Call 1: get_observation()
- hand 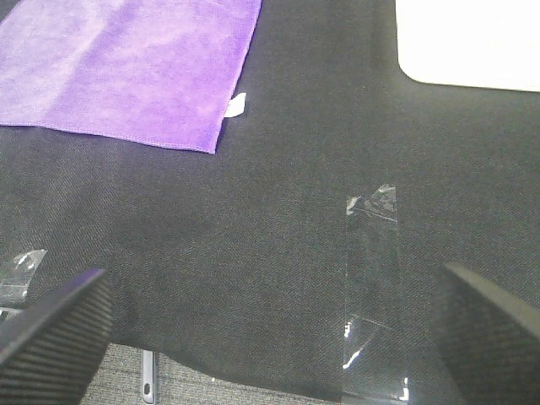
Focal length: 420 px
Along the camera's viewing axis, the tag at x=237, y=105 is 47.3 cm out.
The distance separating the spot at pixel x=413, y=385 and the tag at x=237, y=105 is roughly 32.0 cm.
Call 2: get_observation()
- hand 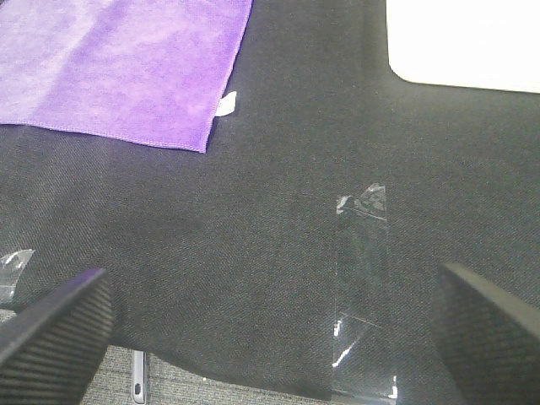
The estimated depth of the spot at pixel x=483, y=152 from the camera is 43.8 cm.
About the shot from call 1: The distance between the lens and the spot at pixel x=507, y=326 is 8.8 cm.
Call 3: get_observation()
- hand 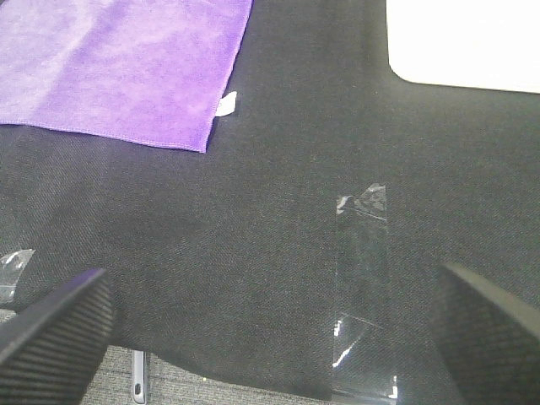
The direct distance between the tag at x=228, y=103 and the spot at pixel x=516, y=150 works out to 30.6 cm.
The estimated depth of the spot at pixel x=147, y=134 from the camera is 44.5 cm.
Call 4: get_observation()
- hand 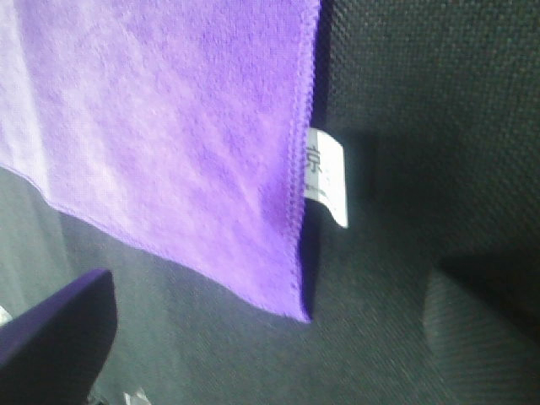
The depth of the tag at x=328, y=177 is 13.2 cm.
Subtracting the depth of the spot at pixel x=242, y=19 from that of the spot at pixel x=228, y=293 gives 5.3 cm.
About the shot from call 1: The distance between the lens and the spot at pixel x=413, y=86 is 48.8 cm.
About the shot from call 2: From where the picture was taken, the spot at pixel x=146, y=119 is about 45.7 cm away.
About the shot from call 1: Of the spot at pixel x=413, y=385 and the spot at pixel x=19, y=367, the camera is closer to the spot at pixel x=19, y=367.
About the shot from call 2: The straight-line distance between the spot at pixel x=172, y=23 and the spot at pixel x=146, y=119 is 16.3 cm.
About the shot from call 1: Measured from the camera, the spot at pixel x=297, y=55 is 51.9 cm away.
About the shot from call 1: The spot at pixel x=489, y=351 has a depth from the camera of 9.4 cm.
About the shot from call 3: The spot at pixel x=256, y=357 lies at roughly 33.0 cm from the camera.
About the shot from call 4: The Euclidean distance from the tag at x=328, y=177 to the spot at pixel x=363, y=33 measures 4.3 cm.
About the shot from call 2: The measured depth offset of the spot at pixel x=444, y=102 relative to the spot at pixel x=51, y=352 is 38.7 cm.
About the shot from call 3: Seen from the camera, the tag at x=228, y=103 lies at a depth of 47.3 cm.
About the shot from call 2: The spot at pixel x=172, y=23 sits 54.5 cm from the camera.
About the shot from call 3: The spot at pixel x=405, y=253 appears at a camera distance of 37.5 cm.
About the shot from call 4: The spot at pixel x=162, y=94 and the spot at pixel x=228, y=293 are 9.0 cm apart.
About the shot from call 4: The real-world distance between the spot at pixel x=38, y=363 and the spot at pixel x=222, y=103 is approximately 9.8 cm.
